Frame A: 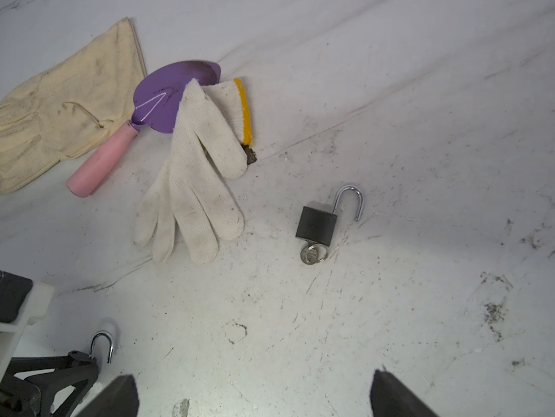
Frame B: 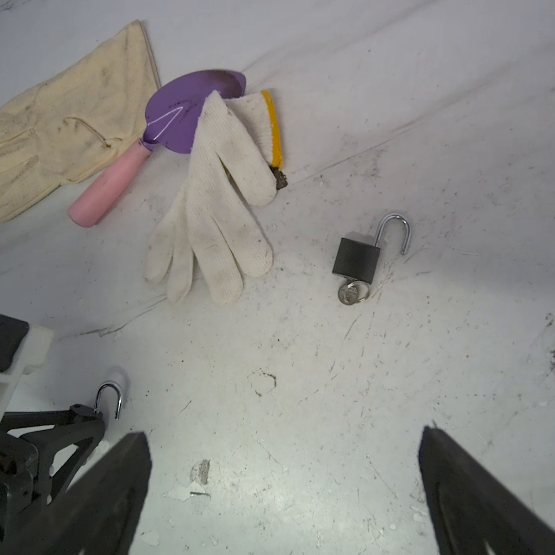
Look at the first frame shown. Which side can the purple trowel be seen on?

left

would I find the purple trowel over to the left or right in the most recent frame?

left

